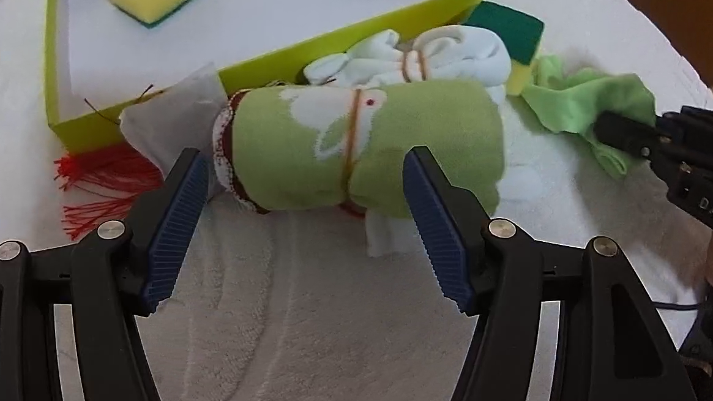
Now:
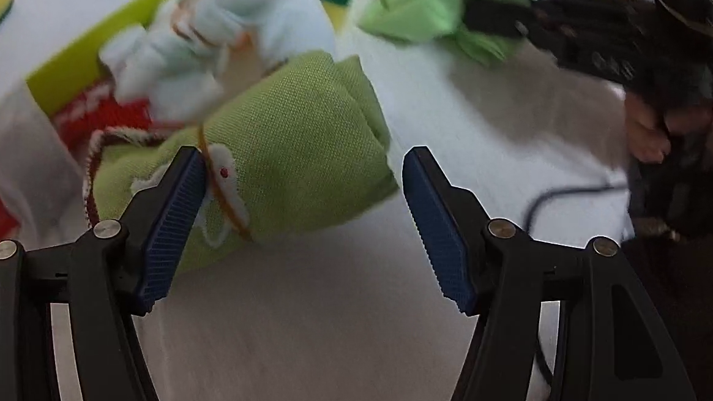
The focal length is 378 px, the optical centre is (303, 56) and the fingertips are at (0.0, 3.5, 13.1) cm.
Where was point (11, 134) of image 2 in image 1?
[189, 116]
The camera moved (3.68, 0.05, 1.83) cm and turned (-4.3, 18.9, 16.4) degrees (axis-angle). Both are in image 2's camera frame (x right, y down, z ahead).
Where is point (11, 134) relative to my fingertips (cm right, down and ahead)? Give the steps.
Match in image 1: (189, 116)
Lens distortion: too large to triangulate
Estimated depth ≈ 11.9 cm
Right of the camera ≈ -12.1 cm
Down from the camera ≈ 3.2 cm
Offset = (right, down, depth) - fingertips = (-12.1, 3.2, 11.9) - (0.0, 3.5, 13.1) = (-12.1, -0.3, -1.2) cm
Would closing now pinch that exact spot? no
